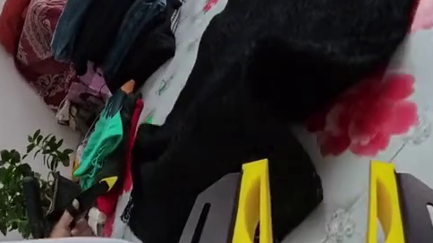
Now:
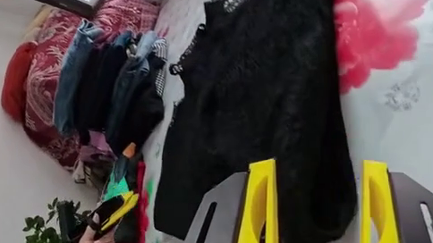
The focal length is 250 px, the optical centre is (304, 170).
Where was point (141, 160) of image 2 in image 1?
[140, 98]
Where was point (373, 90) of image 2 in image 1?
out of view
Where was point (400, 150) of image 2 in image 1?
out of view
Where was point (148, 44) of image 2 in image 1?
out of view
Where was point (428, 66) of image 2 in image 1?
out of view
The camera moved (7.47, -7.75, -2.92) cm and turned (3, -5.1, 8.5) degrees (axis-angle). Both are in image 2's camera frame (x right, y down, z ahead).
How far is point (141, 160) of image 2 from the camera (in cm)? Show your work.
Match in image 1: (140, 98)
Lens distortion: too large to triangulate
Estimated depth ≈ 73.6 cm
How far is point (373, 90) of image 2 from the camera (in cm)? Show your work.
Match in image 1: out of view, so can't triangulate
Estimated depth ≈ 25.2 cm
